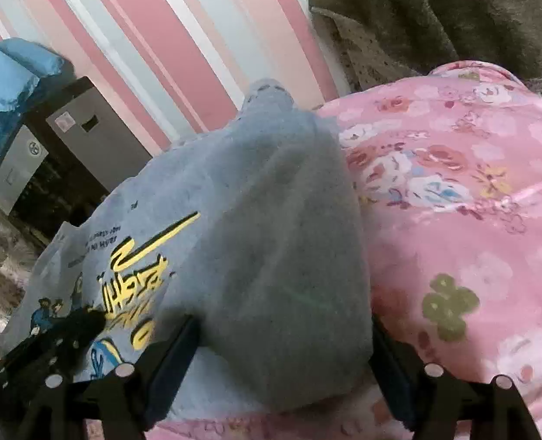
What depth does the camera see the surface at (491, 368) at?
[A] 4.5 cm
[B] 6.5 cm
Answer: [B]
From where the camera stands, is the surface at (292, 57) or the surface at (350, 311) closer?
[A] the surface at (350, 311)
[B] the surface at (292, 57)
Answer: [A]
How much distance separates the camera from the surface at (190, 204)?
[A] 8.9 cm
[B] 18.2 cm
Answer: [B]
What distance is the surface at (460, 265) from the camera at?
[A] 10.2 cm
[B] 6.9 cm
[C] 4.7 cm
Answer: [A]
When you look at this photo, can you tell me which of the two, the surface at (338, 422) or the surface at (63, 349), is positioned farther away from the camera that took it?
[A] the surface at (338, 422)
[B] the surface at (63, 349)
Answer: [B]
Please compute the straight-line distance between the surface at (460, 265) and the surface at (350, 311).
[A] 12.9 cm
[B] 6.2 cm
Answer: [B]
